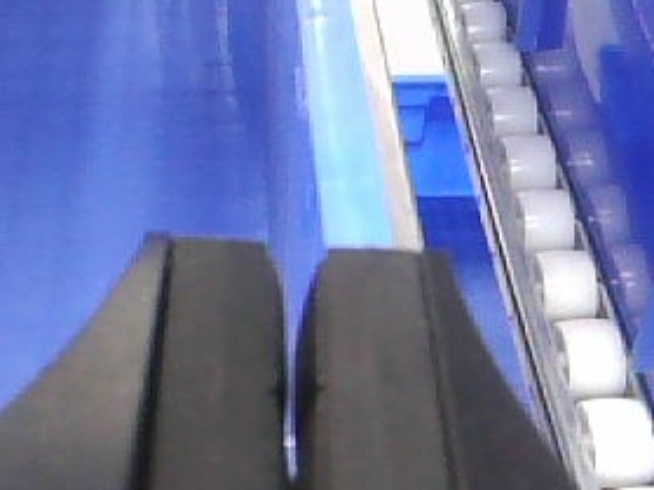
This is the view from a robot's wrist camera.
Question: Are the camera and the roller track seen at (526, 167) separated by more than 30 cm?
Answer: Yes.

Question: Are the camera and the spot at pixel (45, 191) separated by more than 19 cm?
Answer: Yes.

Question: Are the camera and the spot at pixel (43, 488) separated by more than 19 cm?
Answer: No.

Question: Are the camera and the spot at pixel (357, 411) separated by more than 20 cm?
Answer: No.

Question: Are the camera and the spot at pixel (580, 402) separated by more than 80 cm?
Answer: No.

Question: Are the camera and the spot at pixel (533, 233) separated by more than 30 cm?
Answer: Yes.

